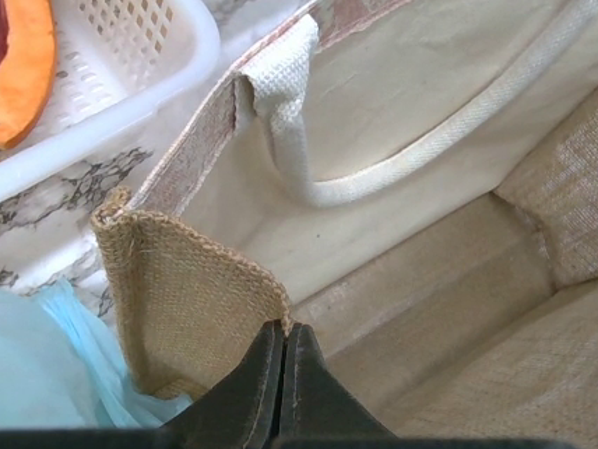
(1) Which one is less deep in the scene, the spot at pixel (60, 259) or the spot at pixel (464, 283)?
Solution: the spot at pixel (60, 259)
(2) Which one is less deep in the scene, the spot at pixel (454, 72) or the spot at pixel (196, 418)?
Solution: the spot at pixel (196, 418)
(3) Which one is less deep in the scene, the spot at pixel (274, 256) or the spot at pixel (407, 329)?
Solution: the spot at pixel (274, 256)
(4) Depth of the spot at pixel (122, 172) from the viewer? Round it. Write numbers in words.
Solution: thirty-nine centimetres
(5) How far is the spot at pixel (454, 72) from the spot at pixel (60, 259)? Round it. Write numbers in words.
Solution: twenty-seven centimetres
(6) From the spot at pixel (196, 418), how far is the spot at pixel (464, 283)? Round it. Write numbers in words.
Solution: thirty-eight centimetres
